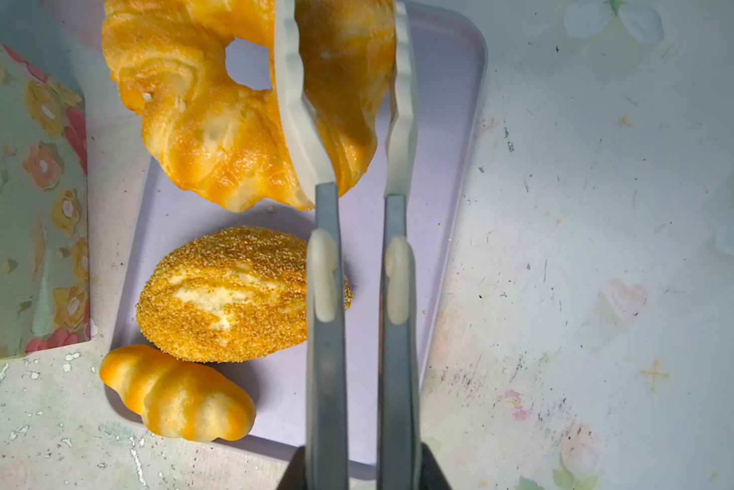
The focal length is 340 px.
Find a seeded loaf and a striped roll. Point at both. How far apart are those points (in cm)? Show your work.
Seeded loaf: pixel (227, 297), depth ≈ 24.7 cm
Striped roll: pixel (177, 396), depth ≈ 26.3 cm
Difference across the image ≈ 8.6 cm
Depth difference = 26.3 − 24.7 = 1.6 cm
Total distance = √(difference across the image² + depth difference²) = √(8.6² + 1.6²) = 8.7 cm
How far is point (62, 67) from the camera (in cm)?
31.3
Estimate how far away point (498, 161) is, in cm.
30.6
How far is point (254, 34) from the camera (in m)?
0.146
